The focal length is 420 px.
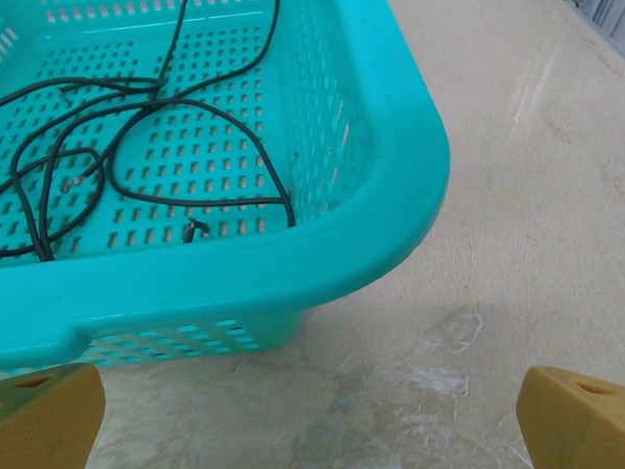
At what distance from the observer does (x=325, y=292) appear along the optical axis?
0.202 ft

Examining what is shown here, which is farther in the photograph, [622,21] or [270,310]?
[622,21]

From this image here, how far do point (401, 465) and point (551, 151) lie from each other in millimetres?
179

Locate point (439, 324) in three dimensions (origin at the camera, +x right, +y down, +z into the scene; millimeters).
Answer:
(51, 36, 167)

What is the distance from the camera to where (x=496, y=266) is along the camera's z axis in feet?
0.597

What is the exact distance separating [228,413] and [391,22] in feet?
0.448

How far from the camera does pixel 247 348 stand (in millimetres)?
153

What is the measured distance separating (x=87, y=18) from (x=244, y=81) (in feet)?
0.510

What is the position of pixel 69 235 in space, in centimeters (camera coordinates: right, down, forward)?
(-12.0, 0.0, 20.2)

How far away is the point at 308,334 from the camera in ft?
0.547

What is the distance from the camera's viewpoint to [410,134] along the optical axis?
3.03 inches

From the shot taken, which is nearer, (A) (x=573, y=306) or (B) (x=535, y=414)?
(B) (x=535, y=414)

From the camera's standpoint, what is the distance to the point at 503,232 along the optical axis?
19.2 centimetres

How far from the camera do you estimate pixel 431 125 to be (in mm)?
78

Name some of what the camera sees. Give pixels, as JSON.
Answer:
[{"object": "black cable", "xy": [195, 102]}]

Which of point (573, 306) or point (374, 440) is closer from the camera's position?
point (374, 440)

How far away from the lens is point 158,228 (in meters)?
0.200

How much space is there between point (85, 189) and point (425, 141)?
0.204m
